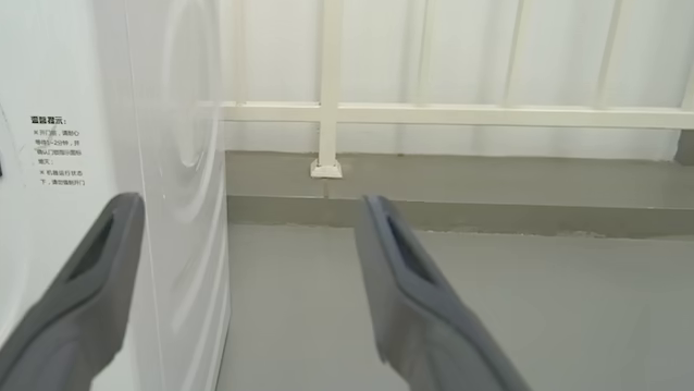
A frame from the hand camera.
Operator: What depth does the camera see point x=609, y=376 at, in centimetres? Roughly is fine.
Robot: The camera is separated from point x=609, y=376 by 85 centimetres.
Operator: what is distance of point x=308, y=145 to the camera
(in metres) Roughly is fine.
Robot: The distance between the lens and point x=308, y=145 is 1.24 metres.
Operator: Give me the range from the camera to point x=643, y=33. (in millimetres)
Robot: The distance from the camera to point x=643, y=33 is 1207 millimetres.
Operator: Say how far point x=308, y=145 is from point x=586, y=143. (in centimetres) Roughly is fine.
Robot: In the real scene, point x=308, y=145 and point x=586, y=143 are separated by 63 centimetres, point to point.
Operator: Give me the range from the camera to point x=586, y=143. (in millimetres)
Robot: Point x=586, y=143 lies at roughly 1328 millimetres from the camera.
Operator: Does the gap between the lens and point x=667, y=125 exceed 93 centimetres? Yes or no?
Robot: yes
